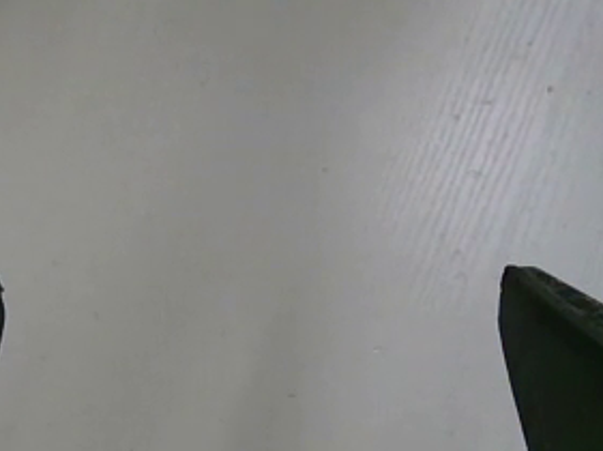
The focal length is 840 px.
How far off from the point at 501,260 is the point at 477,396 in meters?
0.054

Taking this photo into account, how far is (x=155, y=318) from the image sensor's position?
38.2 cm

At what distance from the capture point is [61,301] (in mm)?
399

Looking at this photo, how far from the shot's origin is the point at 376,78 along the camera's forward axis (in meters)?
0.365

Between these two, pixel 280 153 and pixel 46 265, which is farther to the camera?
pixel 46 265

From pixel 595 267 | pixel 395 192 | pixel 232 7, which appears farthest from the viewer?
pixel 232 7

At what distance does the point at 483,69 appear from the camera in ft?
1.153

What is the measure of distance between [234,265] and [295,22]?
0.114 metres

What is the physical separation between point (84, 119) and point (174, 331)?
116 mm

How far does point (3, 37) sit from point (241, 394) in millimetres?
225

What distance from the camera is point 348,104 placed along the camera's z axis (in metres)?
0.368

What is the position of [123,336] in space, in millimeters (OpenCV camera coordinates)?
(-82, 51, 386)

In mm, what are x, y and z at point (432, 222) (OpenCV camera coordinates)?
(54, -2, 349)

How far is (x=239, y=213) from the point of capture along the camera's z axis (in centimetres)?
37.7

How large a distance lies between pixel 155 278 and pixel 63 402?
0.240 ft

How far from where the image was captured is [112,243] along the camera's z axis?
394 mm

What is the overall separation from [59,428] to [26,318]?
5.5 centimetres

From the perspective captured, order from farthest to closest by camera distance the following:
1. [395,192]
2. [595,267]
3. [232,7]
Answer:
[232,7] > [395,192] > [595,267]

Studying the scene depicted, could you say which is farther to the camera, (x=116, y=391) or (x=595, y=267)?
(x=116, y=391)

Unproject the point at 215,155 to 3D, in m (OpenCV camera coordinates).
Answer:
(-0.040, -0.032, 0.385)

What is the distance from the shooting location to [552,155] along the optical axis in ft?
1.110

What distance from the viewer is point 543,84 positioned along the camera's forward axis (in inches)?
13.50

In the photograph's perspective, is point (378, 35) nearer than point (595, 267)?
No
